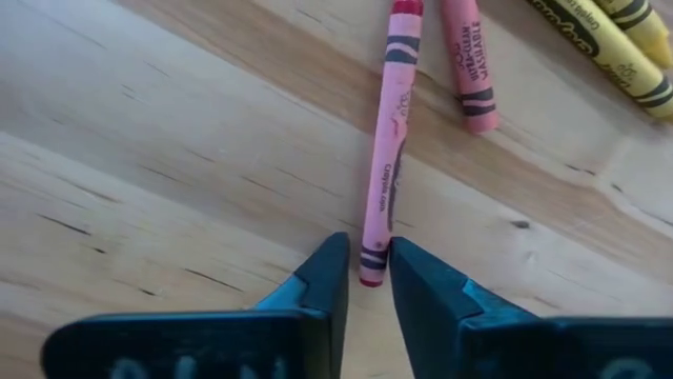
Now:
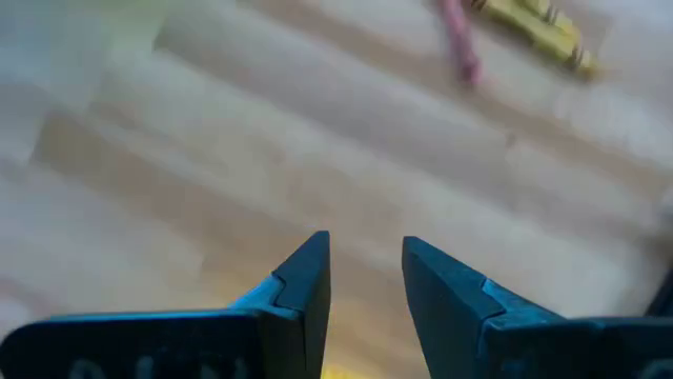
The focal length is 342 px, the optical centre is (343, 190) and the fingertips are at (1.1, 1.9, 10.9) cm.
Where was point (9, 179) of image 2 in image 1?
out of view
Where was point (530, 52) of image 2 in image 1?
[589, 76]
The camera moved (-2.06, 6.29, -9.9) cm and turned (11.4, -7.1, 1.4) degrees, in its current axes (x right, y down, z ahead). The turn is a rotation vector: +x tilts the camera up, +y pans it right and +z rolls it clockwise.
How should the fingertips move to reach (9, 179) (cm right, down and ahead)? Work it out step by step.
Match in image 1: out of view, so can't triangulate
Estimated depth ~ 20.3 cm
Right of the camera ~ -20.1 cm
Down from the camera ~ -0.6 cm
From the fingertips = (right, down, depth) - fingertips = (-20.1, -0.6, 20.3) - (1.1, 1.9, 10.9) = (-21.2, -2.5, 9.4) cm
Between the fingers? no
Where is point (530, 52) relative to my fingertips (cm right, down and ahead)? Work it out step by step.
Match in image 1: (589, 76)
Lens distortion: small
With the camera's turn undone = (589, 76) rotated by (-11.4, 7.1, -1.4) degrees = (643, 134)
Disparity in x = 643 - 530 = 113 px
Pixels from centre = 643 - 343 = 300 px
Depth = (focal length * move right - pixels from centre * move ahead) / disparity = (342 * (-2.06) - 300 * (-9.9)) / 113 = (-704.52 - (-2970)) / 113 = 2265.48 / 113 = 20.0 cm
Right of the camera ~ 11.1 cm
Down from the camera ~ -8.2 cm
From the fingertips = (right, down, depth) - fingertips = (11.1, -8.2, 20.0) - (1.1, 1.9, 10.9) = (10.0, -10.1, 9.1) cm
Between the fingers? no
